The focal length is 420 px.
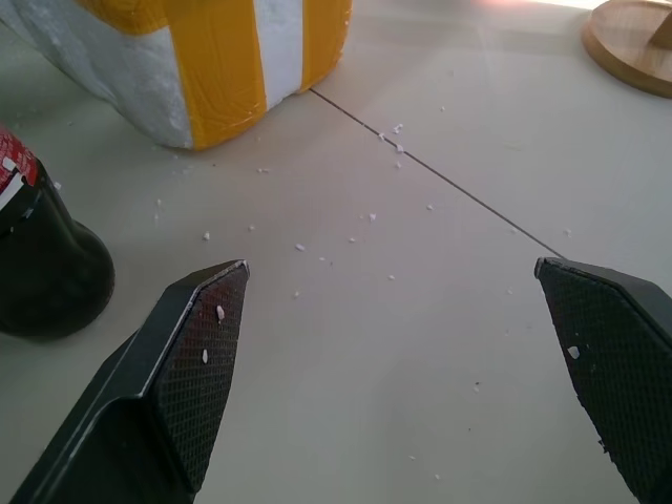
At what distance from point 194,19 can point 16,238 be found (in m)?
0.122

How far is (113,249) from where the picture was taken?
223mm

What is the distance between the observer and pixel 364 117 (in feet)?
1.005

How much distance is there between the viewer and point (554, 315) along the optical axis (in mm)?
93

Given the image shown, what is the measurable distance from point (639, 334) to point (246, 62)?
225 mm

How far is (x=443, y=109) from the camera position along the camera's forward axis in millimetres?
319

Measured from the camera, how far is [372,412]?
7.11 inches

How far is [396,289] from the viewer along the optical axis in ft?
0.738

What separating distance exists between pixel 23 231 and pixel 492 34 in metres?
0.420

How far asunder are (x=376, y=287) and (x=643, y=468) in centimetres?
16.2

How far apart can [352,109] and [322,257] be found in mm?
135

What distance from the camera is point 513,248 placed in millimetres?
252

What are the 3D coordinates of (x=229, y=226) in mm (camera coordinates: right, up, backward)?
(-58, 15, -240)

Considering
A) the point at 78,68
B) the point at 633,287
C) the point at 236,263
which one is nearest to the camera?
the point at 633,287

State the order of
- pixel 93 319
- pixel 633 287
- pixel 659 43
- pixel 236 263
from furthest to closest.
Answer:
pixel 659 43 > pixel 93 319 > pixel 236 263 > pixel 633 287

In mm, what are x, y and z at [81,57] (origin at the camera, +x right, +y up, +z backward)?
(-139, 109, -229)

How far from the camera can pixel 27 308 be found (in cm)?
17.1

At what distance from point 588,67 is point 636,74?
1.70 inches

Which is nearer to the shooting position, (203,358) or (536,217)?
(203,358)

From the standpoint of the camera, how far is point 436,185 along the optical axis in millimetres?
275

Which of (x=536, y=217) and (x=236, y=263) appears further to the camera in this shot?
(x=536, y=217)

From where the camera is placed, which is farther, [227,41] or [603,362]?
[227,41]

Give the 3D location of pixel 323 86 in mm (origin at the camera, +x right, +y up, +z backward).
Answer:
(-5, 126, -315)
